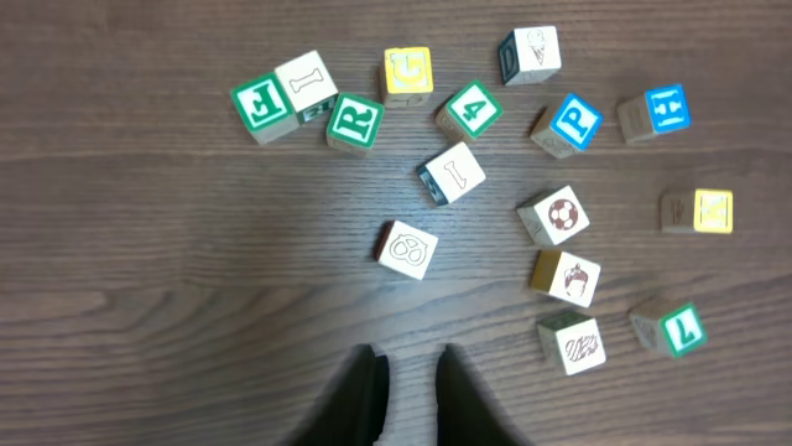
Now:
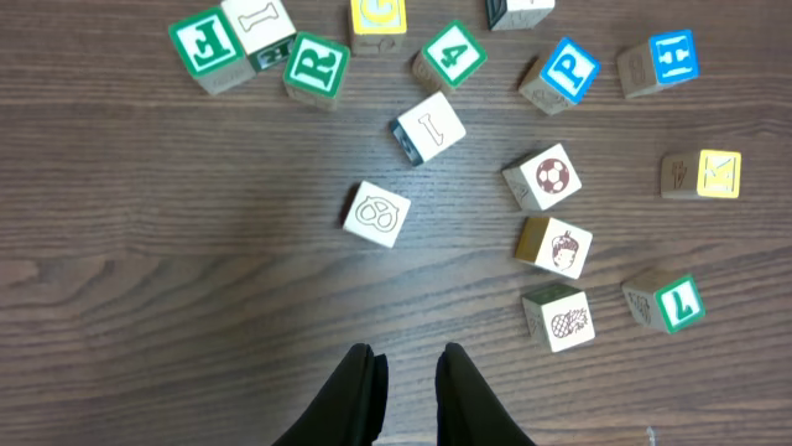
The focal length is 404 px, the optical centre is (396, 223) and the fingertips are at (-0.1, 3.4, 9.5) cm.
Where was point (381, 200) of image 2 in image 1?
[411, 237]
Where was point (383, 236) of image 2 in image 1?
[413, 269]
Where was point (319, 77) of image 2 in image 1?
[358, 130]
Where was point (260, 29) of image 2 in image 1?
[307, 90]
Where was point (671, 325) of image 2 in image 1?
[675, 350]
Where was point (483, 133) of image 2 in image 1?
[498, 175]
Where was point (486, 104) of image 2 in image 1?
[502, 150]
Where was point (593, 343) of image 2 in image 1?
[604, 367]
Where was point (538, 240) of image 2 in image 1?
[552, 272]
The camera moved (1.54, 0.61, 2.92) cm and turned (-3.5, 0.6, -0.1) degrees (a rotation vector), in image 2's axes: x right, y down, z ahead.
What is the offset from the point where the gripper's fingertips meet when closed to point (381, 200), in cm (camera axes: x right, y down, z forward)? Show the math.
Same point in image 1: (411, 237)
Lens distortion: small
Corrected for the turn = (411, 237) rotated by (3.5, -0.6, 0.1) degrees = (407, 212)
Parallax in x = 407 - 381 = 26 px
Pixels from centre = 407 - 396 = 11 px
Depth = (focal length · move right - pixels from centre · move ahead) / parallax = (404 · 1.54 - 11 · 2.92) / 26 = (622.16 - 32.12) / 26 = 590.04 / 26 = 22.7 cm
Right of the camera = (x - centre x) · depth / focal length = (381 - 396) · 22.7 / 404 = -0.8 cm
Down from the camera = (y - centre y) · depth / focal length = (200 - 223) · 22.7 / 404 = -1.3 cm
Offset = (right, down, depth) - fingertips = (-0.8, -1.3, 22.7) - (-0.1, 3.4, 9.5) = (-0.7, -4.7, 13.2) cm
Between the fingers? no
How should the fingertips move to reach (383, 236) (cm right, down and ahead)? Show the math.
Same point in image 1: (413, 269)
Lens distortion: small
Corrected for the turn = (413, 269) rotated by (3.5, -0.6, 0.1) degrees = (409, 244)
Parallax in x = 409 - 383 = 26 px
Pixels from centre = 409 - 396 = 13 px
Depth = (focal length · move right - pixels from centre · move ahead) / parallax = (404 · 1.54 - 13 · 2.92) / 26 = (622.16 - 37.96) / 26 = 584.2 / 26 = 22.5 cm
Right of the camera = (x - centre x) · depth / focal length = (383 - 396) · 22.5 / 404 = -0.7 cm
Down from the camera = (y - centre y) · depth / focal length = (236 - 223) · 22.5 / 404 = 0.7 cm
Offset = (right, down, depth) - fingertips = (-0.7, 0.7, 22.5) - (-0.1, 3.4, 9.5) = (-0.6, -2.7, 13.0) cm
Between the fingers? no
